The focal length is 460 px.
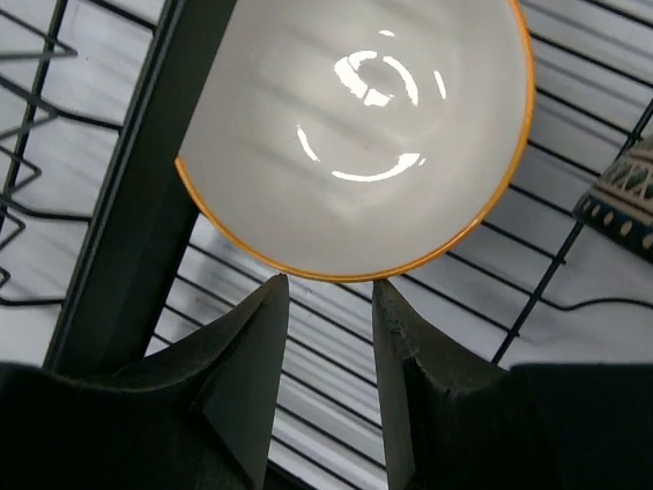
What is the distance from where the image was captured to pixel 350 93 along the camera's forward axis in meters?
0.18

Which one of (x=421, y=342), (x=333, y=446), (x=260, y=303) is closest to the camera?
(x=421, y=342)

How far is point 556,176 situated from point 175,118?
0.16 metres

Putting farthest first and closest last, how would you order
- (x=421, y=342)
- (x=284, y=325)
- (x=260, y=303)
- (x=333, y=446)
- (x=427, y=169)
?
(x=333, y=446)
(x=427, y=169)
(x=284, y=325)
(x=260, y=303)
(x=421, y=342)

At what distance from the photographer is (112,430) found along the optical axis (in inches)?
1.98

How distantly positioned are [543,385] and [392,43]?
16.6cm

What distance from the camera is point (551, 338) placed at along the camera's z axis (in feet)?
0.66

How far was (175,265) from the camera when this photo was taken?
0.742 feet

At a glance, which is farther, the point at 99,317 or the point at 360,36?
the point at 360,36

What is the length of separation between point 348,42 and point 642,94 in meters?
0.12

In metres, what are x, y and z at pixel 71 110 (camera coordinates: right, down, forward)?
(-0.140, -0.074, 0.251)

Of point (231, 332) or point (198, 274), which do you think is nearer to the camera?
point (231, 332)

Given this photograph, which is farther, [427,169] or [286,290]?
[427,169]

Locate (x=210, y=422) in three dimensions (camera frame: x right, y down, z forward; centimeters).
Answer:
(-1.8, 2.8, 7.3)

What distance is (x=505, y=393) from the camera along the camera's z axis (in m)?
0.04

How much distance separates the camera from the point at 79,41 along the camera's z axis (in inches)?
9.49

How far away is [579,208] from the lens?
0.14m

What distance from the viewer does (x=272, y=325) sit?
0.13 meters

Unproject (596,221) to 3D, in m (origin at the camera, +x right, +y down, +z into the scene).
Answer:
(0.076, -0.007, 0.124)

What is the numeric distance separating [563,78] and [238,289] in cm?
17.3

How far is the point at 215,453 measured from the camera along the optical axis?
0.252ft

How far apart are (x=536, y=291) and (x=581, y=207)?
66mm

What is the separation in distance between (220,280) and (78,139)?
0.12m
